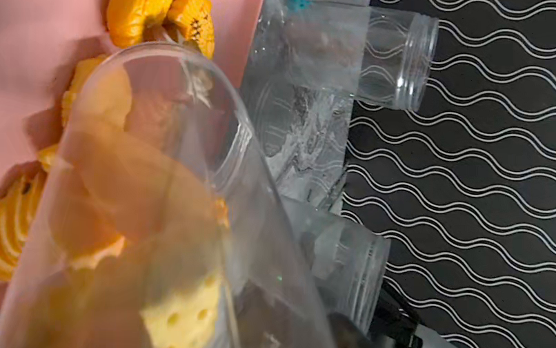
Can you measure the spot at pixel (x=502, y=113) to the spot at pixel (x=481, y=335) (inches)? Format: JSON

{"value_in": 13.4}

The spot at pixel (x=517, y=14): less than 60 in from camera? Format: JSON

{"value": true}

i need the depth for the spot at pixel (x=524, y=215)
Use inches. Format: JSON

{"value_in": 30.9}

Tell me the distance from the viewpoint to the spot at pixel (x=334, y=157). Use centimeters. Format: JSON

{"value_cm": 71.5}

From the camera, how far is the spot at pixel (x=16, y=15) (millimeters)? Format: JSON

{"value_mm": 142}

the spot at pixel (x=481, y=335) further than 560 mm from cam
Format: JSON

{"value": true}

